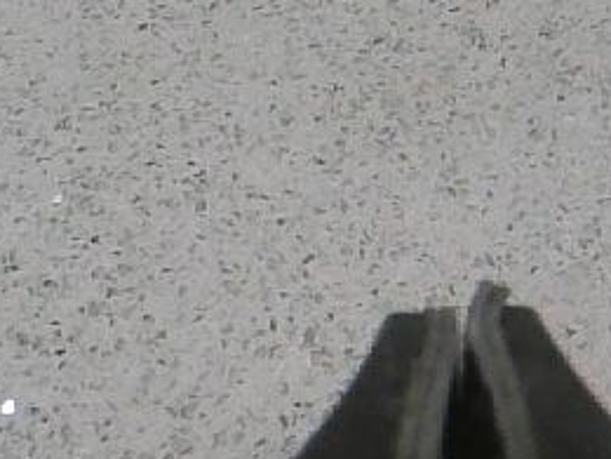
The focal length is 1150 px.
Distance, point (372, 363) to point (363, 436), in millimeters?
15 mm

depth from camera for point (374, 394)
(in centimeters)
10.2 cm

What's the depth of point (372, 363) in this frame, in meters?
0.108 m

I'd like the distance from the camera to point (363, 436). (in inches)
3.7 in

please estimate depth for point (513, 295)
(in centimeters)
27.8 cm

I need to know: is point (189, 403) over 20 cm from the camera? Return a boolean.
true

